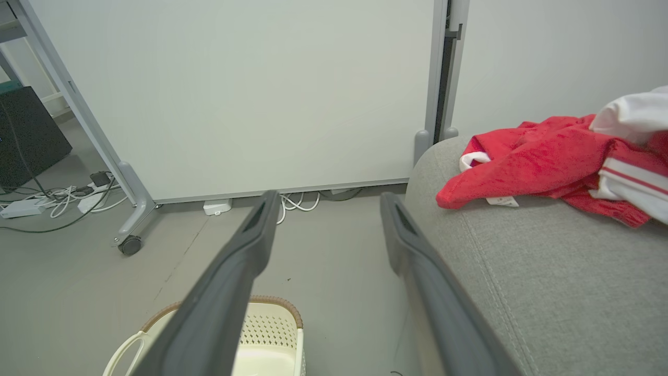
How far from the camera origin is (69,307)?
0.654 meters

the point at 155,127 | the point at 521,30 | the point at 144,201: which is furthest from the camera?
the point at 144,201

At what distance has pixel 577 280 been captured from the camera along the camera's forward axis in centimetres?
19.9

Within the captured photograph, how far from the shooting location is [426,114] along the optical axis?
69.0 cm

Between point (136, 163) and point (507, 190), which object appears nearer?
point (507, 190)

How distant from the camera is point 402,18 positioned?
0.560m

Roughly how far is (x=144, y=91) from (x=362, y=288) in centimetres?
76.6

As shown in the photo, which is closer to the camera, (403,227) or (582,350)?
(403,227)

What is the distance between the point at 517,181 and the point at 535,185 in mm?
15

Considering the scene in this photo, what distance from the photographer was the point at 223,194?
86.7 cm

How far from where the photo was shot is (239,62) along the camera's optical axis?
623mm

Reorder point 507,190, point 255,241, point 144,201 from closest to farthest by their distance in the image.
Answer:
1. point 255,241
2. point 507,190
3. point 144,201

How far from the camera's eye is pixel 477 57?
599mm

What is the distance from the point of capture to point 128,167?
2.655ft

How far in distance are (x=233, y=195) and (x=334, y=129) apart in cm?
42.2

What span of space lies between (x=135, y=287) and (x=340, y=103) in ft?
2.477

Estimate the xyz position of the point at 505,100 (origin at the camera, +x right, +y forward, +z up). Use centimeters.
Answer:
(45.9, 65.6, 22.8)

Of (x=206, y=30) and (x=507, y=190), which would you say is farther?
(x=206, y=30)

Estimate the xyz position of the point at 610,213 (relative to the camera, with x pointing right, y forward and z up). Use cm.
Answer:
(25.9, 22.2, -2.5)

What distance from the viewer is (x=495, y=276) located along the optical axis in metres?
0.235

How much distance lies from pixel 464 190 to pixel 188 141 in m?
0.755

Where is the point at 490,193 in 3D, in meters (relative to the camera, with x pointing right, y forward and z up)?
(0.175, 0.278, -0.008)

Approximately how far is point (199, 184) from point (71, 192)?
811mm
